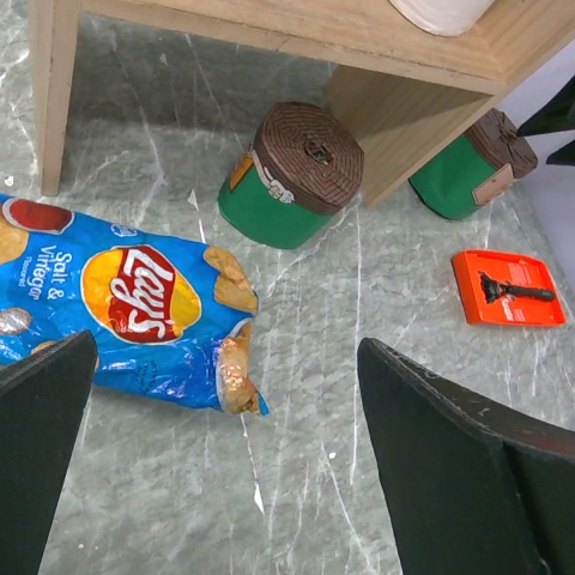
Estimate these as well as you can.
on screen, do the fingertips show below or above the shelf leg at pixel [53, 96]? below
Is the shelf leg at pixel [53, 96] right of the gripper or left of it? left
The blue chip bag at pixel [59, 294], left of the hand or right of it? left
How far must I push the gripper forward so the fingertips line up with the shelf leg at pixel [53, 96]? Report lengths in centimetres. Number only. 23.0
